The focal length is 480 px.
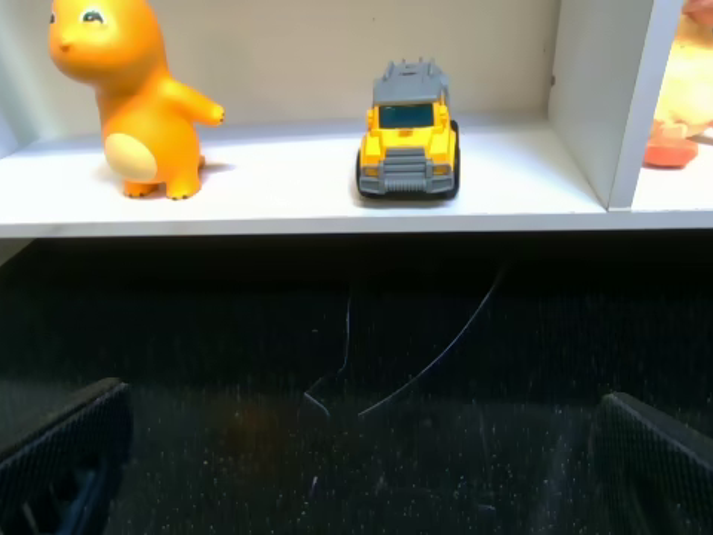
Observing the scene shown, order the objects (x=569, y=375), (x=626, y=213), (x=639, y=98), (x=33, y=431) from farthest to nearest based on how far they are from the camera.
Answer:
(x=569, y=375), (x=626, y=213), (x=639, y=98), (x=33, y=431)

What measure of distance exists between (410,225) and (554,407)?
137 mm

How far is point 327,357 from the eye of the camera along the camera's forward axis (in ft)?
1.083

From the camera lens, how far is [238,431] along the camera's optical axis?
0.932ft

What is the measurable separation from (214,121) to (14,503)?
312 mm

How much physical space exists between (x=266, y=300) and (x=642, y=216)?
0.267 m

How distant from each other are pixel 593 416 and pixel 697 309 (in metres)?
0.134

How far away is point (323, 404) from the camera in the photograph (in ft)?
0.973

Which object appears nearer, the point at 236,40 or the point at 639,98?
the point at 639,98

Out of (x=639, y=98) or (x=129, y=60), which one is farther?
(x=129, y=60)

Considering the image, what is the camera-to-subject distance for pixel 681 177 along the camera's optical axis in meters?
0.309

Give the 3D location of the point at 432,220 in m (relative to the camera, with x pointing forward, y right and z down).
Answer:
(0.300, 0.047, -0.029)

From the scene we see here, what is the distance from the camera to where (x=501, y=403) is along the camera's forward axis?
0.289 m

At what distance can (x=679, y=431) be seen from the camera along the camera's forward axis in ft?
0.261

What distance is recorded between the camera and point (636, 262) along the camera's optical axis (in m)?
0.392

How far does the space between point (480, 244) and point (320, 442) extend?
0.237 metres

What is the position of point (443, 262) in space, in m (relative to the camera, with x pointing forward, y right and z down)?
(0.414, 0.074, -0.005)

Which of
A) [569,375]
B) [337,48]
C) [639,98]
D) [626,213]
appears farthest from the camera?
[337,48]

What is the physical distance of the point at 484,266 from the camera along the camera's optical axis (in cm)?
40.3

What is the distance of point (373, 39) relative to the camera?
42.5 cm

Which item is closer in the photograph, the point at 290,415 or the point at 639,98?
the point at 639,98

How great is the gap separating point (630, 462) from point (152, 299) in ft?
1.269

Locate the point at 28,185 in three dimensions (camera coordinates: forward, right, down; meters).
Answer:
(0.408, -0.287, -0.072)
